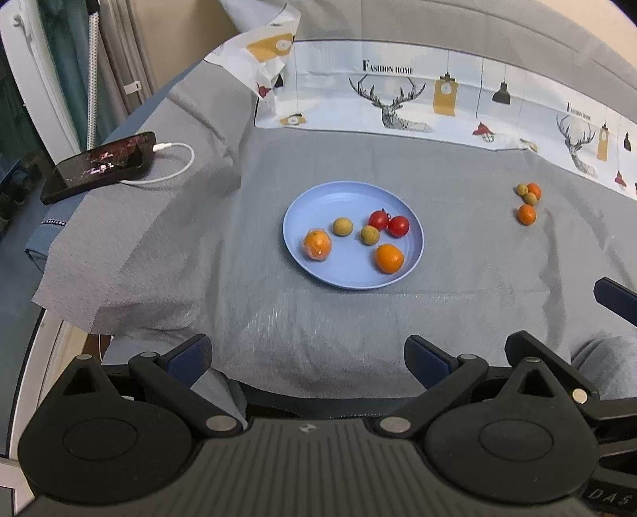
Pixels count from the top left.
Operator: How far is the light blue plate @ (x=315, y=199) from me, looking through this camera, in cm? Reply in plain English.
Robot: 44.1cm.
Operator: will need to grip the plastic-wrapped orange @ (x=317, y=244), how wide is it
[cm] Reply in plain English.
Robot: Close to 3.7cm.
Operator: Camera-wise, the printed deer-pattern sheet @ (x=398, y=99) or the black phone @ (x=100, y=165), which is closer? Reply in plain English.
Robot: Going with the black phone.
